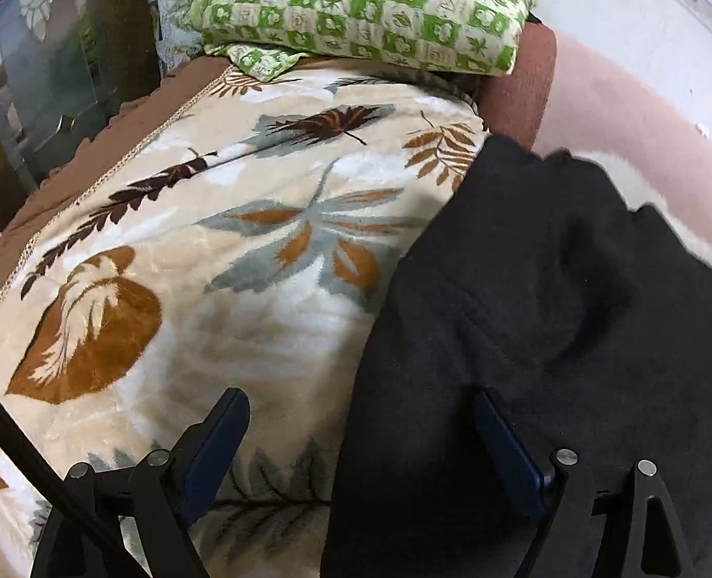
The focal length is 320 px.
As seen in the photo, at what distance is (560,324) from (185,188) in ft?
0.955

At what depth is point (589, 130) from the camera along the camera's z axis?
32.7 cm

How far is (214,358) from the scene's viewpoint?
6.07 inches

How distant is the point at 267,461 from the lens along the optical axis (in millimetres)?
127

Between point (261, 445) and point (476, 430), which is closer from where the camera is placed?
point (476, 430)

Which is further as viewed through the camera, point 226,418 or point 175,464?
point 226,418

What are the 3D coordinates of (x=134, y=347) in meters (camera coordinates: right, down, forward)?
(-0.125, 0.031, 0.144)

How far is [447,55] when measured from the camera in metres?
0.295

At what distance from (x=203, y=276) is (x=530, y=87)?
18.73 inches

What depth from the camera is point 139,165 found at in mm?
266

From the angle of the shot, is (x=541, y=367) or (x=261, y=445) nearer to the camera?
(x=541, y=367)

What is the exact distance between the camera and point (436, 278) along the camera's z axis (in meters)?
0.119

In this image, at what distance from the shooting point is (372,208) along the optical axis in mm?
242

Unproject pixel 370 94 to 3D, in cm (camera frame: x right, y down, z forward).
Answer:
(1.7, -24.6, 34.4)

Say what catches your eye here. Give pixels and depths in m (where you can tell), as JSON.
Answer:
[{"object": "leaf-print blanket", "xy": [241, 333], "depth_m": 0.165}, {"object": "pink bolster", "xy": [635, 133]}]

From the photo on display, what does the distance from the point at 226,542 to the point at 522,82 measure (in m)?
0.566

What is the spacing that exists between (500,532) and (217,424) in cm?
9.6

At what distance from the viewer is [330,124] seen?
11.75 inches
